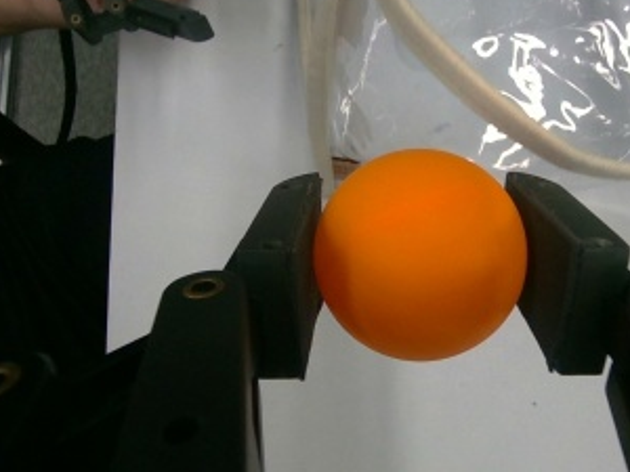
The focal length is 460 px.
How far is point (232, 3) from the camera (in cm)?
35.9
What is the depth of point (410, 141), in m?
0.325
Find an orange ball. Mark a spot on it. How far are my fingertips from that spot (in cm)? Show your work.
Where the fingertips would meet: pixel (417, 246), depth ~ 11.2 cm
Orange ball: pixel (421, 246), depth ~ 8.5 cm
Ahead = object depth - fingertip depth = 8.5 - 11.2 = -2.7 cm
Right of the fingertips ~ -0.1 cm
Down from the fingertips ~ -0.2 cm
Distance = sqrt(ahead**2 + right**2 + down**2) = sqrt((-2.7)**2 + (-0.1)**2 + (-0.2)**2) = 2.7 cm
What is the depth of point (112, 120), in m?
1.132
